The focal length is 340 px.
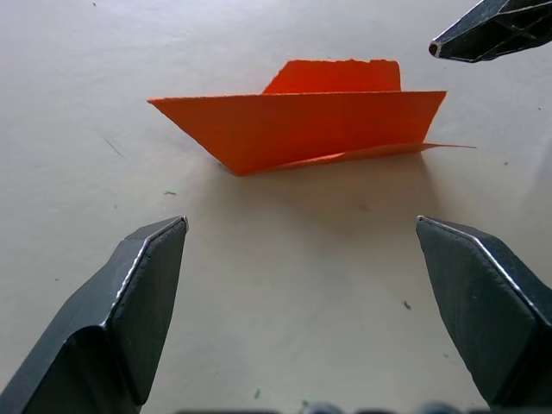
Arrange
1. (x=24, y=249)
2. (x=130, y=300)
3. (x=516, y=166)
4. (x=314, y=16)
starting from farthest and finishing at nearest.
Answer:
(x=314, y=16)
(x=516, y=166)
(x=24, y=249)
(x=130, y=300)

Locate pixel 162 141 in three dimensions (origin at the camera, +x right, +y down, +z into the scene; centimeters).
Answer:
(-5.8, -3.2, 17.1)

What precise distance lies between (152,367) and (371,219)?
4.93 inches

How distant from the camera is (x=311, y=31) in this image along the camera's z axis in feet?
0.828

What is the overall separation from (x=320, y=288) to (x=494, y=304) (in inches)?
3.29

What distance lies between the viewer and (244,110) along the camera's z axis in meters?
0.138

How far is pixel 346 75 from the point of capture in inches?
7.20

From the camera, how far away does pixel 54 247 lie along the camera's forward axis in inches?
5.15

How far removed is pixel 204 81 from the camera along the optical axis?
0.662 ft

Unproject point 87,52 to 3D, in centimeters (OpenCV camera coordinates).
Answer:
(-10.8, -8.8, 19.3)

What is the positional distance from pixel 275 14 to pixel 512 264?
0.819 ft

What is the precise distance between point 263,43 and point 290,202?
0.130 m

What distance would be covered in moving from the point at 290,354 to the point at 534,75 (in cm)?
30.8

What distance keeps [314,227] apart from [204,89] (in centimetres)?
10.5

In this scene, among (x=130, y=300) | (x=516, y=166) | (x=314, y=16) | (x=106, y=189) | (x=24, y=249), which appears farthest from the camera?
(x=314, y=16)

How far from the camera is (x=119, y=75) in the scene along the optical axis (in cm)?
18.9

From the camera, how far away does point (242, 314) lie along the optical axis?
5.20 inches

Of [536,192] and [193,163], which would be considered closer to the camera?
[193,163]

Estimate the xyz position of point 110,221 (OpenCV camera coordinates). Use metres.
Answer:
(-0.070, 0.007, 0.143)

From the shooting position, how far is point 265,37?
0.779 feet

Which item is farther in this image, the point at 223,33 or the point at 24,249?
the point at 223,33

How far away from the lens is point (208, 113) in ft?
0.440

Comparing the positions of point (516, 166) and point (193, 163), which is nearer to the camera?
point (193, 163)
